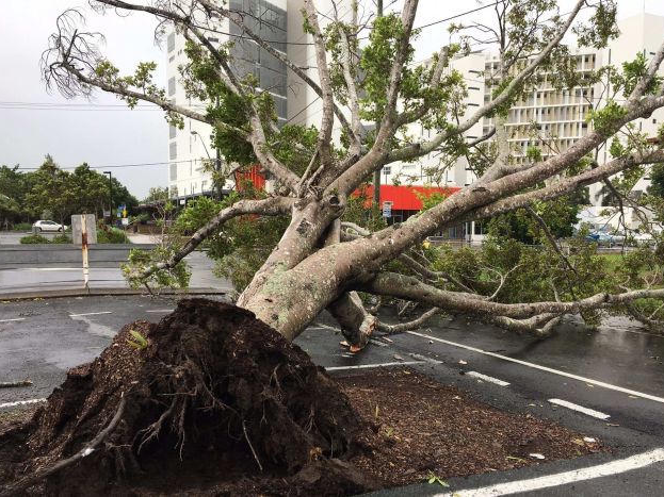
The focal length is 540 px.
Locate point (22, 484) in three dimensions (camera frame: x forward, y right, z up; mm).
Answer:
(2626, -1505, -1153)

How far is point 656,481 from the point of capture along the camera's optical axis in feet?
11.9

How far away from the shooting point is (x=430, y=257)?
1012 cm

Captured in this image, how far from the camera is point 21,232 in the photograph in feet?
181

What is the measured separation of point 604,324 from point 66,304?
11.8m

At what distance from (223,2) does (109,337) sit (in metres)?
5.35

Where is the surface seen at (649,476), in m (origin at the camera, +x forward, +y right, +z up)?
(3.71, 2.20, -1.58)

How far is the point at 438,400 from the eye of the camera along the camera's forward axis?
518 centimetres

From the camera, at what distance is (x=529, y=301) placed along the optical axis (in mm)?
9429

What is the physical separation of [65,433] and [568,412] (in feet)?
14.6

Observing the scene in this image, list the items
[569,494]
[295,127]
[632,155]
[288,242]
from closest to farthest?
[569,494] < [288,242] < [632,155] < [295,127]

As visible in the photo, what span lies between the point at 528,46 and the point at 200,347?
860cm

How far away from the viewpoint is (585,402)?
5649 mm

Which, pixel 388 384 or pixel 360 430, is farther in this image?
pixel 388 384

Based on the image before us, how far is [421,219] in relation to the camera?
5.76 meters

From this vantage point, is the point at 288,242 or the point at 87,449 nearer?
the point at 87,449

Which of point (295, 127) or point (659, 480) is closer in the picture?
point (659, 480)

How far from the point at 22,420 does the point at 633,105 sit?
691 centimetres

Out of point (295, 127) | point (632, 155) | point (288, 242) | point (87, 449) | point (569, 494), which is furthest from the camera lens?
point (295, 127)

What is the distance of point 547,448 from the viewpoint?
406 centimetres

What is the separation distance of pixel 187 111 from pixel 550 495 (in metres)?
6.34

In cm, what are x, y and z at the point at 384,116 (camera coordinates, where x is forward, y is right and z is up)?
(628, 61, 155)

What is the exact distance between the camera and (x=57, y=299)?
1286cm
